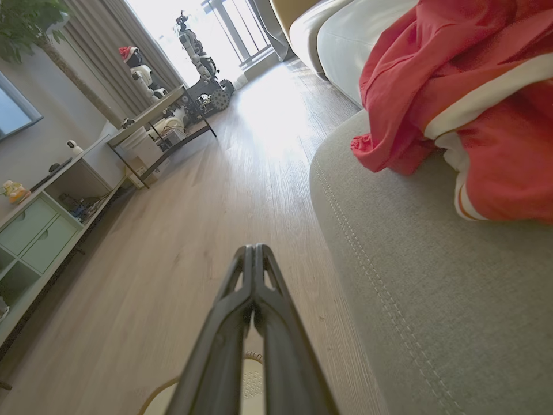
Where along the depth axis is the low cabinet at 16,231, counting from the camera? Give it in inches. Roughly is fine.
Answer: 54 inches.
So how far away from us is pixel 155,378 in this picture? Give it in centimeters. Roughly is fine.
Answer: 73 centimeters.
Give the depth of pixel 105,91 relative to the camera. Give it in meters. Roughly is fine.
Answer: 3.00 meters.
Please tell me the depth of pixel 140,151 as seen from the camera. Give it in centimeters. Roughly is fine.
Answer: 221 centimeters.
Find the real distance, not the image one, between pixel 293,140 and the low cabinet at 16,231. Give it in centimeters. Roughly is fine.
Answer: 152 centimeters.
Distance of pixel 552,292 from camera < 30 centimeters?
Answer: Yes.
